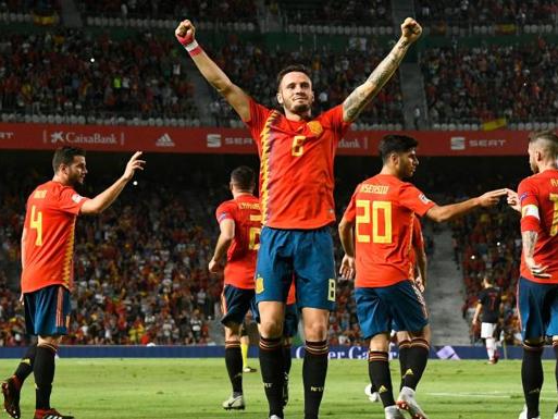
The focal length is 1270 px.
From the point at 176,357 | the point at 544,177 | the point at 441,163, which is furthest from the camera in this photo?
the point at 441,163

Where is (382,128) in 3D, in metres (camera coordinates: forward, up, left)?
(54.54, 3.46, -4.44)

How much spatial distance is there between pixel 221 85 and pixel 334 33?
50203 mm

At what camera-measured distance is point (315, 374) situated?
1026 centimetres

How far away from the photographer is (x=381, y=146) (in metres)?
13.0

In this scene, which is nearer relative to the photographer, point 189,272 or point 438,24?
point 189,272

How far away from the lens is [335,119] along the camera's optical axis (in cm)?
1076

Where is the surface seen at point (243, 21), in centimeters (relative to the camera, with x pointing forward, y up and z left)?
(5982, 886, 169)

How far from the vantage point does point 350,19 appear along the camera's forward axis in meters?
61.0

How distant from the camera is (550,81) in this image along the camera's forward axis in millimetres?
56808

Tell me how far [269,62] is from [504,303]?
17.2m

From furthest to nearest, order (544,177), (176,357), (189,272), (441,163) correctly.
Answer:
(441,163) > (189,272) > (176,357) > (544,177)

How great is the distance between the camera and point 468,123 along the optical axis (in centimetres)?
5502

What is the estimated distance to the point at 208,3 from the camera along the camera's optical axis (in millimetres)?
59894

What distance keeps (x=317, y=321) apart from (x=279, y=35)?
50.0 m

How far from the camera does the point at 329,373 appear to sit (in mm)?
26916

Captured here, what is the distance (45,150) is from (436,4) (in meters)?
20.9

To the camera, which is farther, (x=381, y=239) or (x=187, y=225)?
(x=187, y=225)

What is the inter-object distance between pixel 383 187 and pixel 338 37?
158ft

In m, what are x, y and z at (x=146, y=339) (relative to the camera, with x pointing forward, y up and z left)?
(43.87, -4.47, 4.58)

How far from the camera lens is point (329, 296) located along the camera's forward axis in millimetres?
10396

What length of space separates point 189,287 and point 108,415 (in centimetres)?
3303

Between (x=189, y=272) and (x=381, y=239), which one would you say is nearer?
(x=381, y=239)
